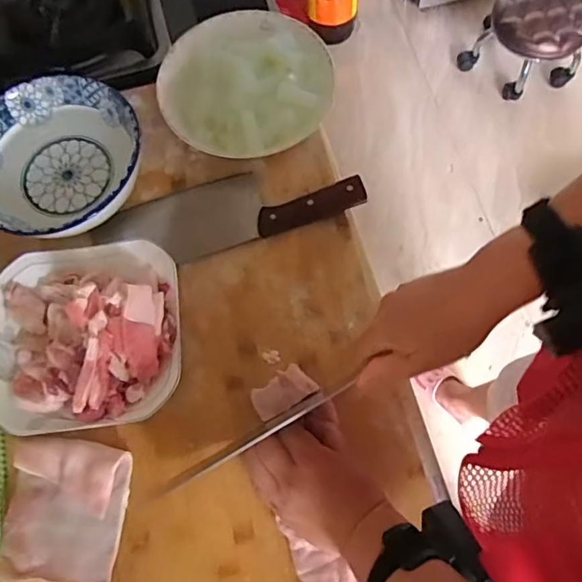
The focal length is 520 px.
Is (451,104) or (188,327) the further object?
(451,104)

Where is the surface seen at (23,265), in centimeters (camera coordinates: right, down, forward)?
(-27.2, -2.5, 53.9)

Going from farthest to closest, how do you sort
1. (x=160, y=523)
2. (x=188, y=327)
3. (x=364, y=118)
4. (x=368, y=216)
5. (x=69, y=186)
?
1. (x=364, y=118)
2. (x=368, y=216)
3. (x=69, y=186)
4. (x=188, y=327)
5. (x=160, y=523)

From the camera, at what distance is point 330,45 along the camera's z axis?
166.0 cm

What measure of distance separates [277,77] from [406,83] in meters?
1.183

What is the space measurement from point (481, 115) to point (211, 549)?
1.516m

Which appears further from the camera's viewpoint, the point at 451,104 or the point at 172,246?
the point at 451,104

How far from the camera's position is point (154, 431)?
1.632ft

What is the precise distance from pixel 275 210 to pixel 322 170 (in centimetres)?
8.4

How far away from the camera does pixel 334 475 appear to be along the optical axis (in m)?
0.424

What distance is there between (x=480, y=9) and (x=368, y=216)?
842mm

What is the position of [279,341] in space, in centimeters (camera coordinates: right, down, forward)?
(-1.1, 5.1, 52.2)

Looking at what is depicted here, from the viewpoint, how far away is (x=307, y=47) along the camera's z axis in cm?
60.1

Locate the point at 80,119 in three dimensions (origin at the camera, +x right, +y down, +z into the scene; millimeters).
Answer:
(-238, -194, 605)

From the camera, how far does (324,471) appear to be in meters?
0.425

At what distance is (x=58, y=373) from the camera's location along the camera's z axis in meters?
0.481

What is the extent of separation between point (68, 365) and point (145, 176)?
23.5cm

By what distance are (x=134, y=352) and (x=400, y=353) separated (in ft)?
0.806

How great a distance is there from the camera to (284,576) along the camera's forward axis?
0.447m

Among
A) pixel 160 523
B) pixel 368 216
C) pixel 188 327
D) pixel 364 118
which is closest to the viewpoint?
pixel 160 523

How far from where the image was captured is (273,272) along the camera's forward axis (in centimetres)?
54.8

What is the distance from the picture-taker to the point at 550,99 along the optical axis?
1.575 meters
